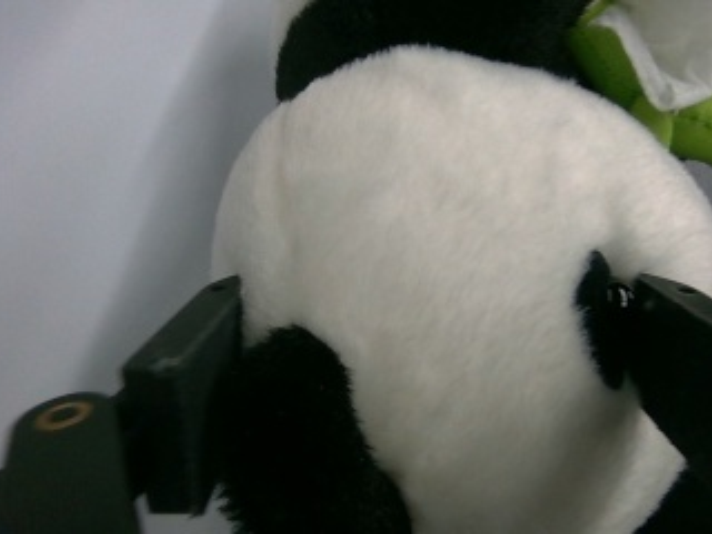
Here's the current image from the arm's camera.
Q: What's farther from the viewpoint: the point at <203, 85> or the point at <268, 294>? Answer in a sentence.
A: The point at <203, 85> is deeper.
Q: Looking at this photo, what's the depth of the point at <154, 401> (centimeters)? Answer in a sentence.
A: The point at <154, 401> sits about 6.3 cm away.
Q: How far from the camera would you say the point at <292, 127> is (centimeters)? Tell me briefly.
A: Roughly 10.1 cm.
Q: What's the distance from my viewpoint to the point at <394, 147> (centimeters)? Tell me briefly.
A: Somewhere near 9.6 cm.
Q: Work out how far the point at <394, 147> is from the point at <203, 85>. Use centimeters. Tell me briefly.
A: Just about 13.0 cm.
Q: At what distance from the camera does the point at <490, 123> appear (centimeters)? Tell me briefly.
A: Somewhere near 9.6 cm.
Q: Along the viewing direction, how far away is the point at <455, 161> (centimeters)? Answer in a sentence.
A: Its depth is about 9.4 cm.
Q: Between the point at <490, 123> and the point at <455, 161>, what's the distance (centimeters)? Tell me briefly.
A: 1.2 cm or so.
